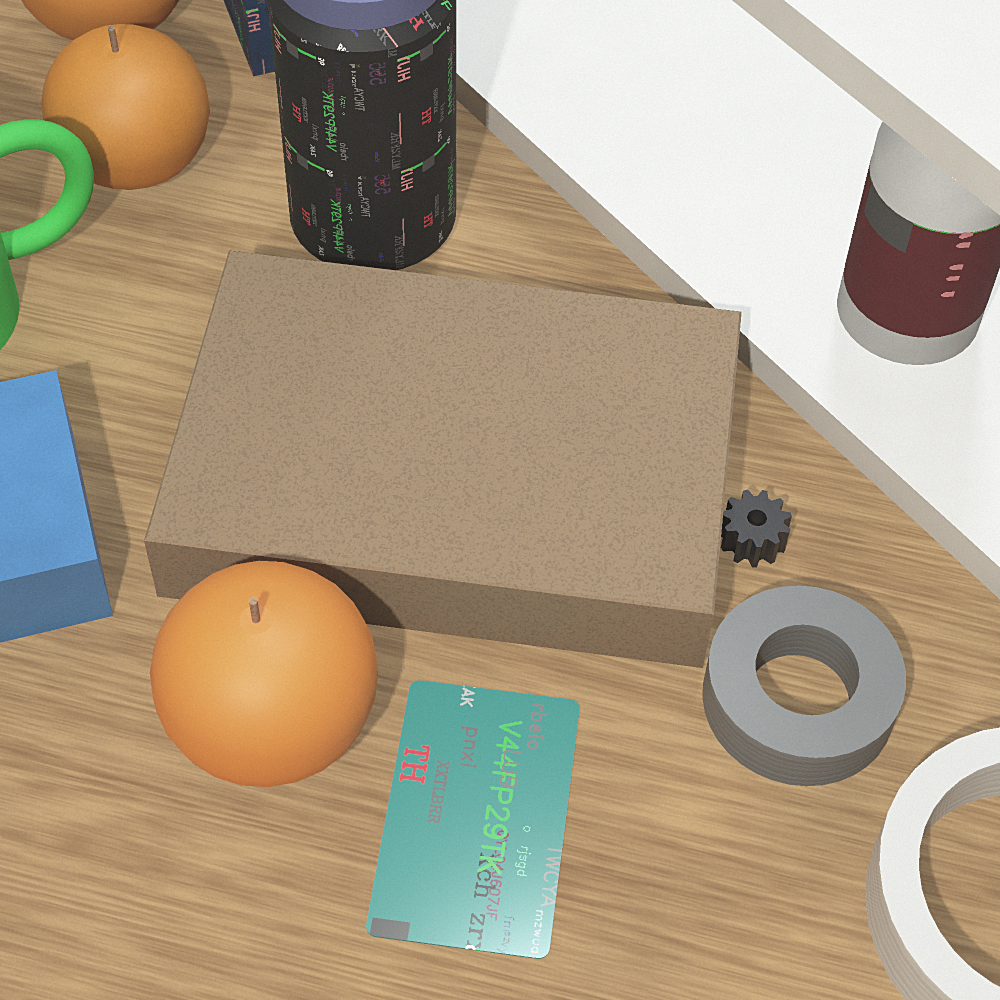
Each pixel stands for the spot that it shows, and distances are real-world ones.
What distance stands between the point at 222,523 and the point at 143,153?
0.542ft

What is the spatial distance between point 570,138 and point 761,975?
0.326 m

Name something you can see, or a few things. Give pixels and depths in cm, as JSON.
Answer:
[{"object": "card", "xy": [475, 820], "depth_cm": 59.3}, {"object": "box", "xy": [459, 454], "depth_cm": 62.9}]

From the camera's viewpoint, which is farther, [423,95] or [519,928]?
[423,95]

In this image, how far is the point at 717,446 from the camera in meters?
0.633

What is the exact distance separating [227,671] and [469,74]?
301 mm

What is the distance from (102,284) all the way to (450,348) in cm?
14.3

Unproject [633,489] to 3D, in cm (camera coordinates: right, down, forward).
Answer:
(4.2, -0.3, 62.3)

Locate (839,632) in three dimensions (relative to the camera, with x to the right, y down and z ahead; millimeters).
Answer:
(106, 41, 612)

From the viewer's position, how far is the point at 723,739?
607mm

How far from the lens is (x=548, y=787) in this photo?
1.968 feet

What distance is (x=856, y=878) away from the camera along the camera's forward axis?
586mm

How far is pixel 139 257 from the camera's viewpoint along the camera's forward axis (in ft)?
2.361

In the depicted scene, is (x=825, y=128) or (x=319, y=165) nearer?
(x=319, y=165)

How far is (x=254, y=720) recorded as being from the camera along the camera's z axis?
0.555 meters

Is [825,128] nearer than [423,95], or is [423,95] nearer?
[423,95]

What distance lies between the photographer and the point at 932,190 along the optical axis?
0.614m

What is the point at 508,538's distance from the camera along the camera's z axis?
0.611 metres
